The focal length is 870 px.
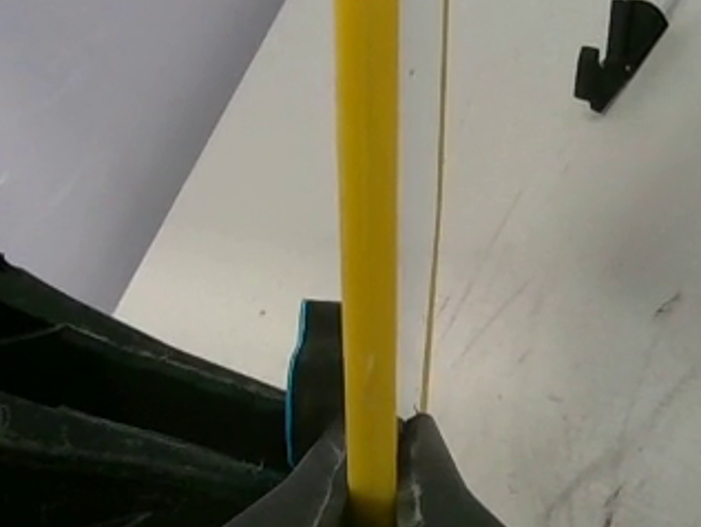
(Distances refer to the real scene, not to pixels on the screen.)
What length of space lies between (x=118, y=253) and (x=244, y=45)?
0.274 m

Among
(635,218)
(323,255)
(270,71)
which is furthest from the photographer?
(270,71)

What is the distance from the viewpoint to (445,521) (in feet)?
0.306

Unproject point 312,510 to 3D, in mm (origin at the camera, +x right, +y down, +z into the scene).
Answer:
(-4, 29, 100)

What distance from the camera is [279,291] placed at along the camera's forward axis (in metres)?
0.698

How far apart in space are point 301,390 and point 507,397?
0.333 metres

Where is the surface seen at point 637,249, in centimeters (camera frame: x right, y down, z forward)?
(15.8, -0.8, 46.8)

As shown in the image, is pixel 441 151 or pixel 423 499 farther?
pixel 441 151

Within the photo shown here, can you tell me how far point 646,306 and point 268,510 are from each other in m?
0.383

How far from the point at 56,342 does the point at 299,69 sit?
72.5 cm

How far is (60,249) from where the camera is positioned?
3.002 feet

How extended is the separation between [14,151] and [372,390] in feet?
2.824

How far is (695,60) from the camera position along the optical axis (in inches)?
20.00

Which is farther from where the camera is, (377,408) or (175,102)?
(175,102)

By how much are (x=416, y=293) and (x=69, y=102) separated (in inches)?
19.53

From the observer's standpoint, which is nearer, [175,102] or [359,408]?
[359,408]

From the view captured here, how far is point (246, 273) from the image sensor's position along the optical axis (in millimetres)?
748

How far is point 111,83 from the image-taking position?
92.8 cm

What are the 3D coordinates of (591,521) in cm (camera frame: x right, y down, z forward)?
(11.7, 12.5, 40.4)

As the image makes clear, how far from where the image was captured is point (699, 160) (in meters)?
0.467

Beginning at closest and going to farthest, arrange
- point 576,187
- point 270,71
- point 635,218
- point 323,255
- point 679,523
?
point 679,523, point 635,218, point 576,187, point 323,255, point 270,71

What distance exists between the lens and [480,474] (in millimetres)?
466

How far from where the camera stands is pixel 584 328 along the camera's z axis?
1.529 feet
